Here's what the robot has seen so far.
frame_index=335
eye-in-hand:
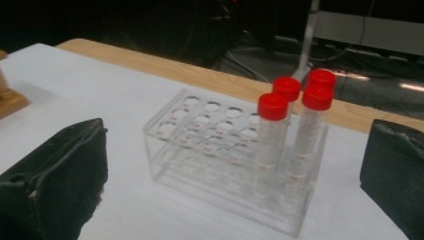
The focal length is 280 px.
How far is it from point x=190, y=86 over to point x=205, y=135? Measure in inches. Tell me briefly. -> The straight-line distance between point x=190, y=86 and point x=205, y=135 is 8.4 inches.
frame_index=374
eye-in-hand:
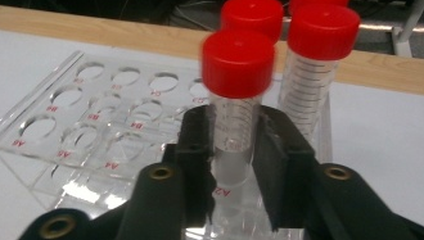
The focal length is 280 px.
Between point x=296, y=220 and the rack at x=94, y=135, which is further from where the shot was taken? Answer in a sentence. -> When the rack at x=94, y=135 and point x=296, y=220 are compared by camera distance, the farther is the rack at x=94, y=135.
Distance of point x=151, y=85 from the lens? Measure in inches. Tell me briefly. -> The distance from the camera to point x=151, y=85 is 6.2 inches.
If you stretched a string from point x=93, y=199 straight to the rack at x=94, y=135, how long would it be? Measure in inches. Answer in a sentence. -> A straight line from point x=93, y=199 to the rack at x=94, y=135 would be 2.8 inches long.
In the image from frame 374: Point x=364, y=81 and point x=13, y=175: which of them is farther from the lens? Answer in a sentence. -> Of point x=364, y=81 and point x=13, y=175, the more remote from the camera is point x=364, y=81.
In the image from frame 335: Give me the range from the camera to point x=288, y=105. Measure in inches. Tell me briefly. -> Measured from the camera, point x=288, y=105 is 7.9 inches away.
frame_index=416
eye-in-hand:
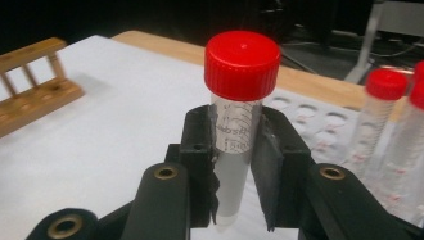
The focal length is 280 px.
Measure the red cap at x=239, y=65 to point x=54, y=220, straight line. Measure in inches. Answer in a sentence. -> The distance of the red cap at x=239, y=65 from point x=54, y=220 is about 2.0 inches.
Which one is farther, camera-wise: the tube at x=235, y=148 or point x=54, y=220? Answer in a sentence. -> Ranking the tube at x=235, y=148 and point x=54, y=220 by depth, the farther comes out as the tube at x=235, y=148.
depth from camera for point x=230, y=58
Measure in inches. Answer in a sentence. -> From where the picture was taken, point x=230, y=58 is about 2.4 inches away.
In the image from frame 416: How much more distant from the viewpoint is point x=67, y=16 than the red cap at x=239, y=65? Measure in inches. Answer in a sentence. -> Relative to the camera, point x=67, y=16 is deeper than the red cap at x=239, y=65 by 45.3 inches.
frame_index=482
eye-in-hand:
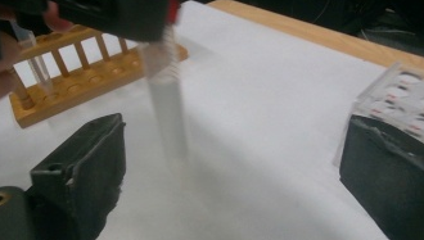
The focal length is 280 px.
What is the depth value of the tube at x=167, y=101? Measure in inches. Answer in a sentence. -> The tube at x=167, y=101 lies at roughly 5.0 inches from the camera.
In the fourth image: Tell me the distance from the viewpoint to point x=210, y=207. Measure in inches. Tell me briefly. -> In camera coordinates, point x=210, y=207 has a depth of 9.2 inches.
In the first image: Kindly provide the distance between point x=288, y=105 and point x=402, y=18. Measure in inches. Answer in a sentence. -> The vector from point x=288, y=105 to point x=402, y=18 has a length of 73.6 inches.
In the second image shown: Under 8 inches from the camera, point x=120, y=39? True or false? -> False.
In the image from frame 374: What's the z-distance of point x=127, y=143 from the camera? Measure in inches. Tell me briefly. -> In camera coordinates, point x=127, y=143 has a depth of 5.1 inches.
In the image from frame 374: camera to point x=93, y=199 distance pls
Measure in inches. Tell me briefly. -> Point x=93, y=199 has a depth from the camera of 7.2 inches.
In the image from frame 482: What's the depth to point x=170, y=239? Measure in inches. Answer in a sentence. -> Relative to the camera, point x=170, y=239 sits at a depth of 8.5 inches.
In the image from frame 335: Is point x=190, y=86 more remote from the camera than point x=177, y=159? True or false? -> True.
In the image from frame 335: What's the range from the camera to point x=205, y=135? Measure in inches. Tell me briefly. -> The range from the camera to point x=205, y=135 is 10.0 inches.
